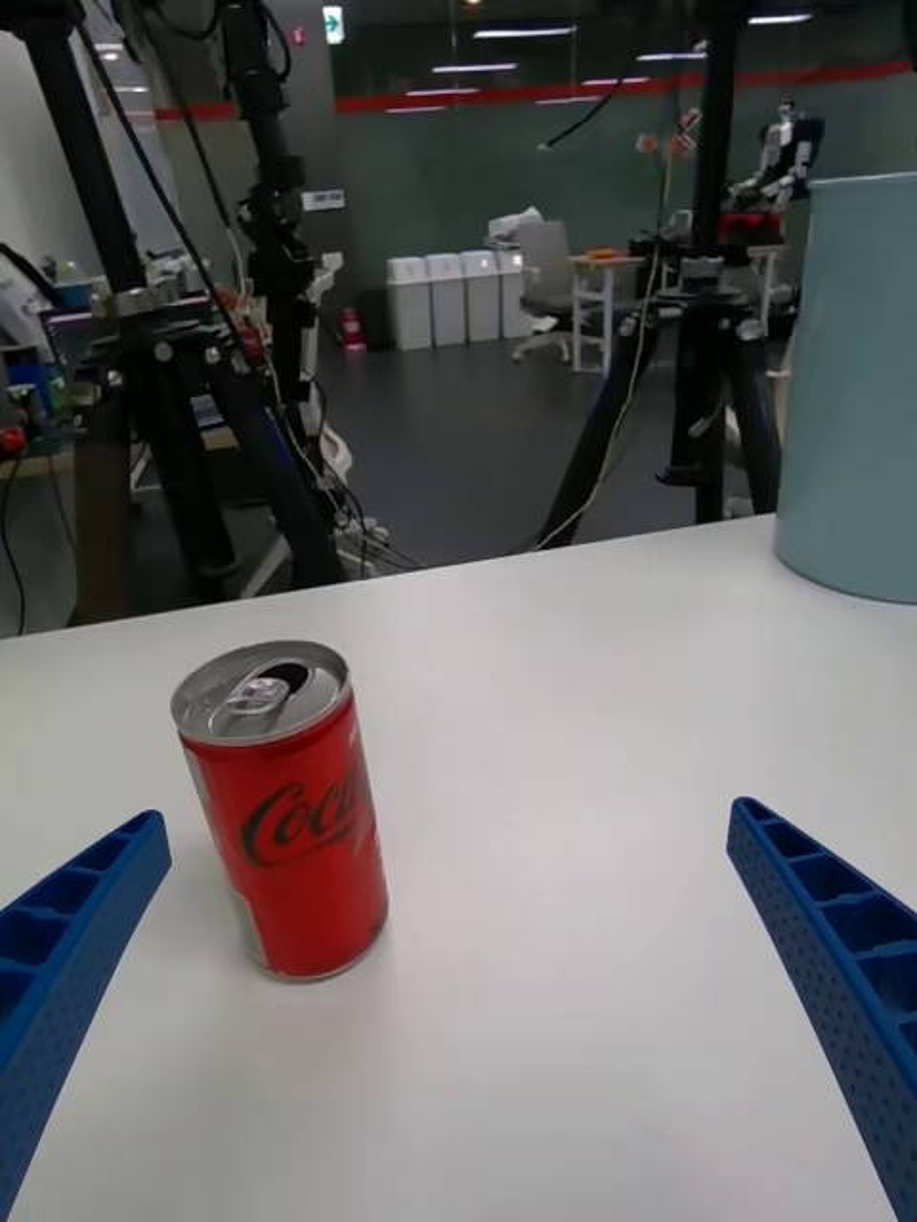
Tell me the actual length of the can located at (283,810). Measure in inches. Tell me briefly.
=> around 4.3 inches
Could you tell me the width of the can located at (283,810)? Measure in inches. Tell me briefly.
=> Best guess: 1.9 inches.
How far off is the can located at (283,810) from whoever took this picture? Measure in inches. Tell me briefly.
=> Depth: 8.3 inches.
